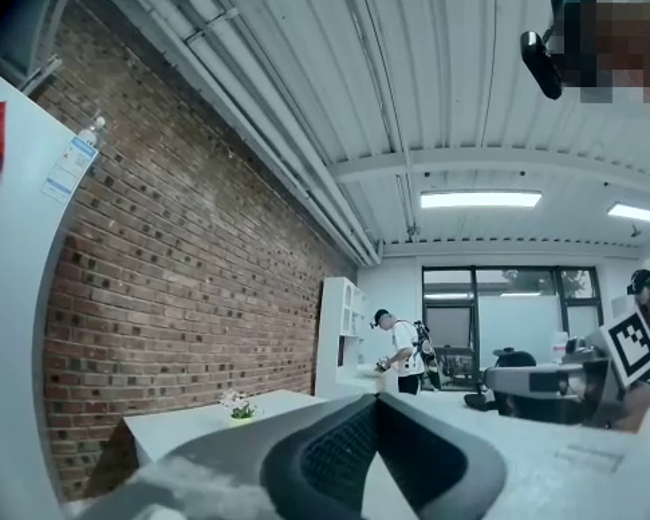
the spot at (479,300) z distance from camera (metres)	2.63
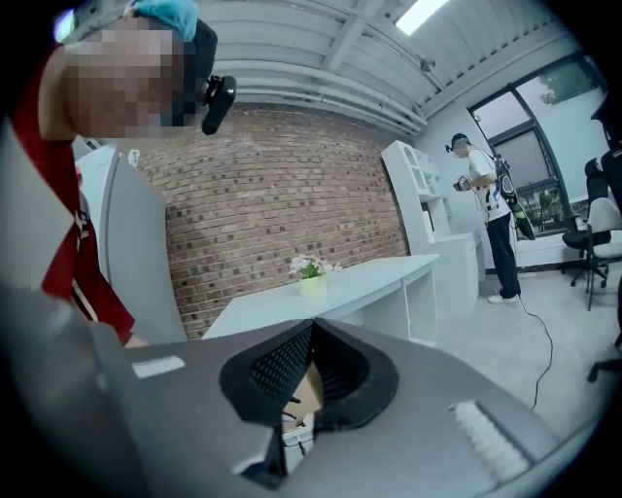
the spot at (234,167) z distance from camera (metres)	0.96
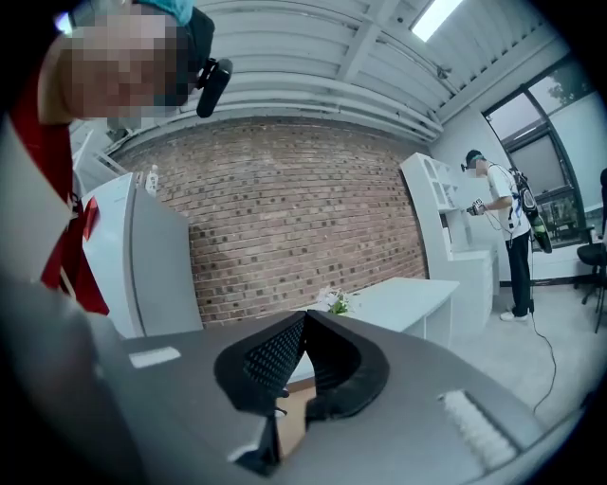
the spot at (424,276) z distance from camera (metres)	1.30
